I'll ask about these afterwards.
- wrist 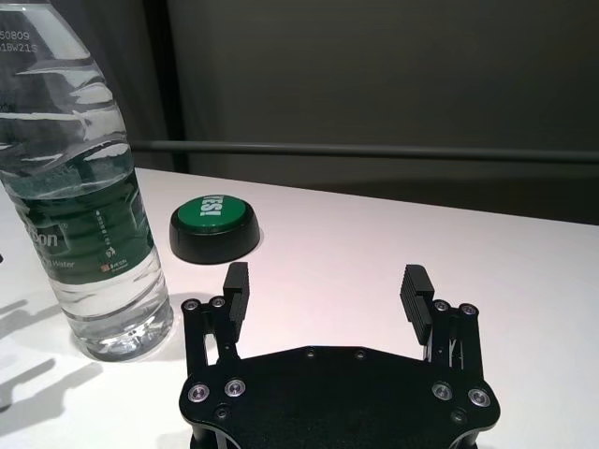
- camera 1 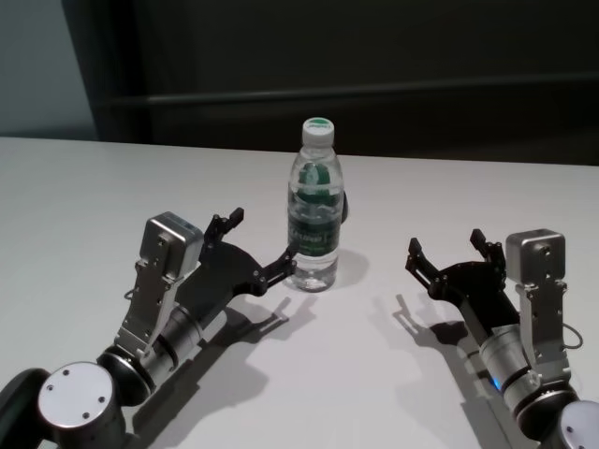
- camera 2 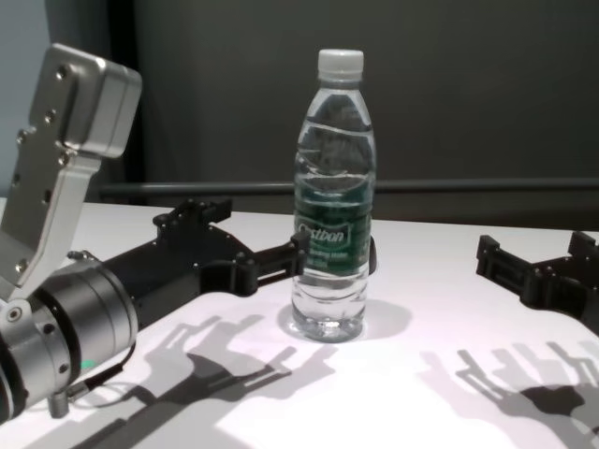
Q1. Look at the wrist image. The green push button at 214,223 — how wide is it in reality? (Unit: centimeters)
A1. 8 cm

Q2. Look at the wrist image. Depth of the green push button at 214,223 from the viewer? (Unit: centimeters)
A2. 33 cm

